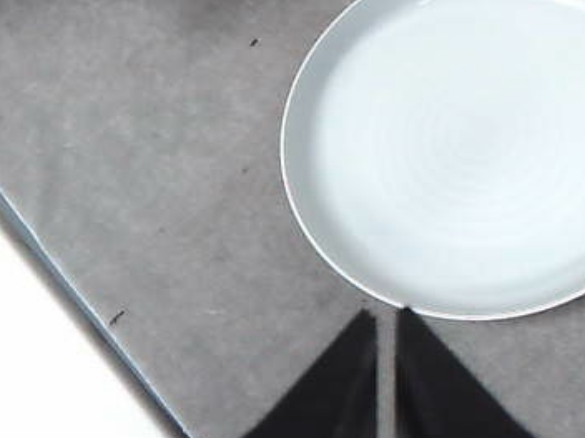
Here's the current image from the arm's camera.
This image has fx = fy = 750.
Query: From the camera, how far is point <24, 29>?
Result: It's about 47.6 cm away.
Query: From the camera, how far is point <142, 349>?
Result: It's about 36.7 cm away.
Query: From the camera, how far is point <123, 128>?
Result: It's about 41.9 cm away.
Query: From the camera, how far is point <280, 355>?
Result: It's about 34.0 cm away.
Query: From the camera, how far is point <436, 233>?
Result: It's about 32.9 cm away.
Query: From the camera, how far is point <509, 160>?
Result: It's about 32.8 cm away.
